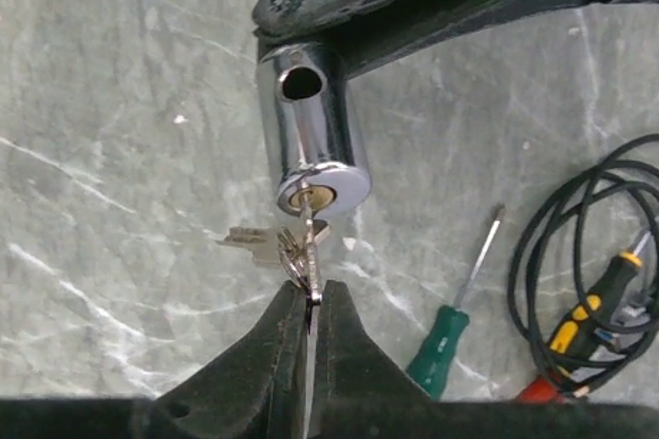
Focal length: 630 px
[request] Relative to the gripper, how far over to the left or right is the green-handled screwdriver located at (x=431, y=365)?
[reply] 2.6 inches to the right
[request] In gripper-forward terms, how far away is the green-handled screwdriver located at (x=431, y=365) from the tips?
[reply] 4.2 inches
